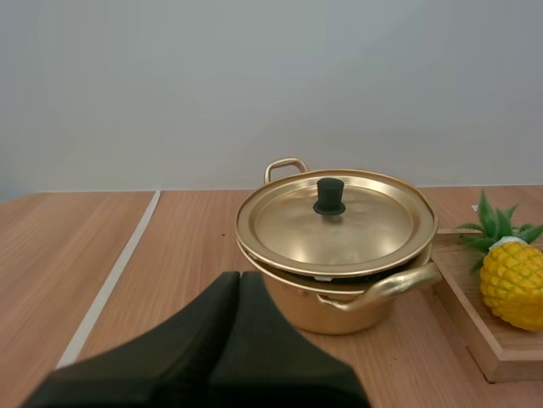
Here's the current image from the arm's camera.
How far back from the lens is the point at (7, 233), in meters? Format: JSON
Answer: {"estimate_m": 0.397}
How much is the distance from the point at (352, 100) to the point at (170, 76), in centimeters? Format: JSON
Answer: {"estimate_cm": 23.6}
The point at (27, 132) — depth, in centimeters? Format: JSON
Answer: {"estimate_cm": 44.1}
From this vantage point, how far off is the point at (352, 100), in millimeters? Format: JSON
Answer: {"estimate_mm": 438}
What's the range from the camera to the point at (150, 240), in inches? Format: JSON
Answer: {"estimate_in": 15.2}
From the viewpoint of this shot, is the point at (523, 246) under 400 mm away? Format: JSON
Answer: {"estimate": true}
